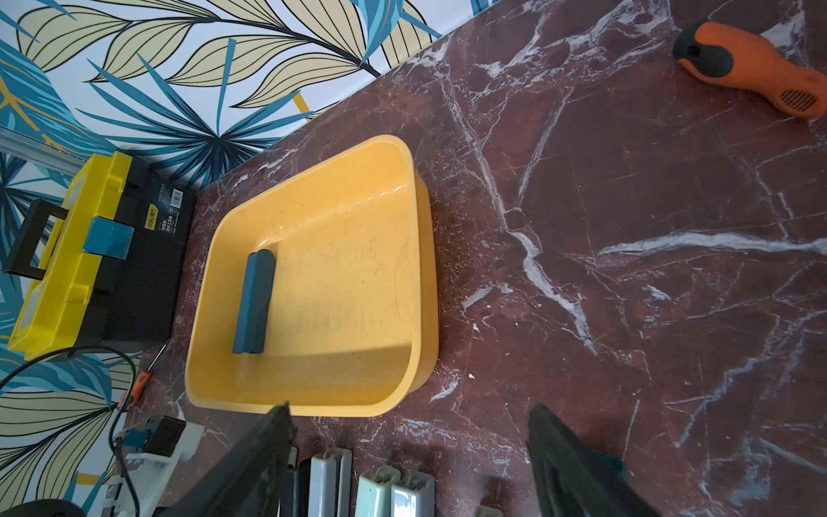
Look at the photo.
- Gripper pointing at the yellow tray seen at x=343, y=221 with under 50 mm of offset from its axis?
A) Yes
B) No
- B) No
- How much farther forward along the gripper's pointing direction is the yellow tray seen at x=343, y=221 than the fingertips?
A) 314 mm
B) 610 mm
C) 83 mm
D) 161 mm
- A) 314 mm
